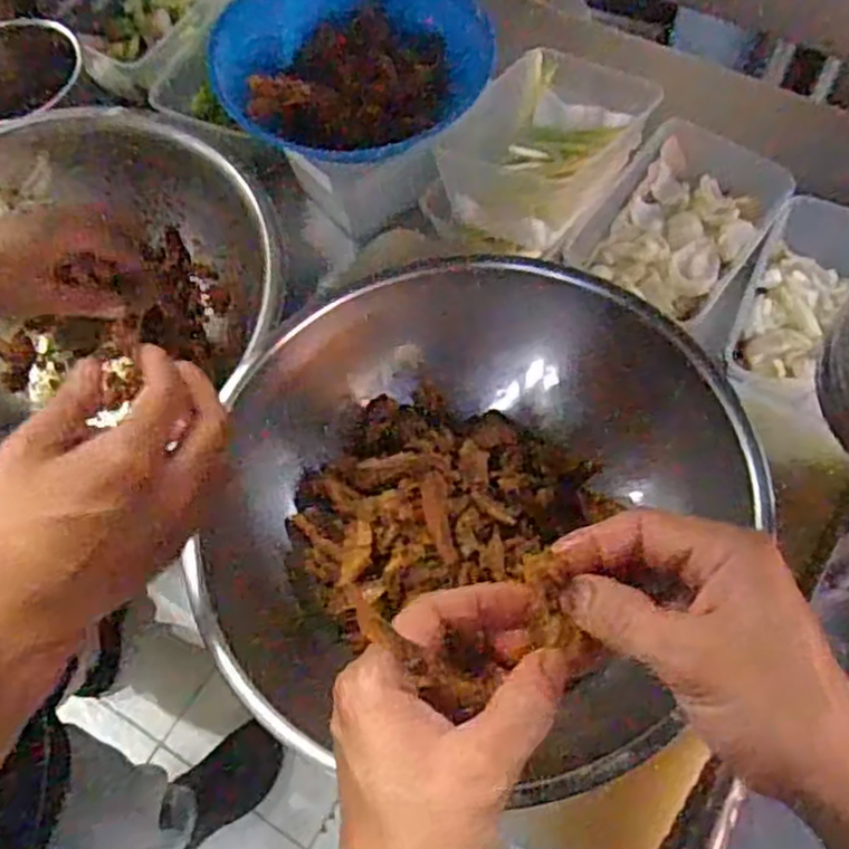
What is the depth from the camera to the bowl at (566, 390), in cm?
50.0
